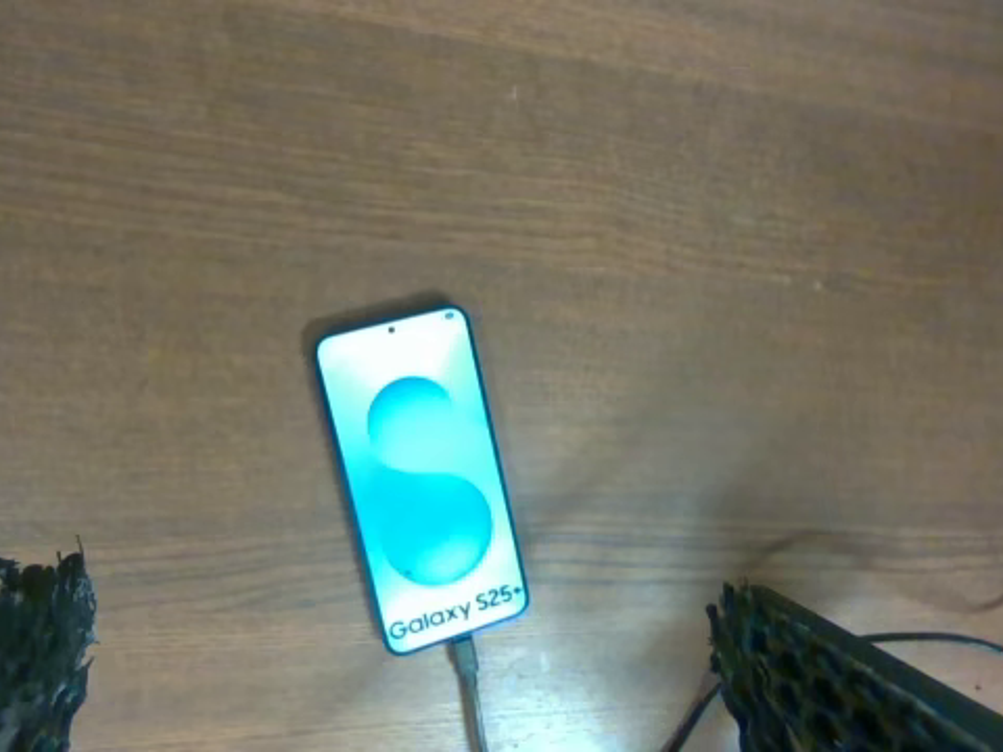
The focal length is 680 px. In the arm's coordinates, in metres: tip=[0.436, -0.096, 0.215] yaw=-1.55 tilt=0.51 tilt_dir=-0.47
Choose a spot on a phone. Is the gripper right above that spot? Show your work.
Phone: at (400, 368)
Spot straight below the gripper: (290, 442)
Gap right in the picture ≈ 0.050 m
Gap up in the picture ≈ 0.035 m
Picture right, in the arm's axes = (cos(yaw), sin(yaw)) = (cos(-1.55), sin(-1.55)) = (0.021, -1.000)
Picture up, in the arm's axes = (-sin(yaw), cos(yaw)) = (1.000, 0.021)
Move = gap right × picture right + gap up × picture up = 0.050 × (0.021, -1.000) + 0.035 × (1.000, 0.021) = (0.036, -0.049) m
New position = tip + move = (0.436, -0.096) + (0.036, -0.049) = (0.472, -0.145) m
Length of the move = √(0.036² + (-0.049)²) = 0.061 m
Lined up (within 0.02 m)? 0.061 ≥ 0.02, so no
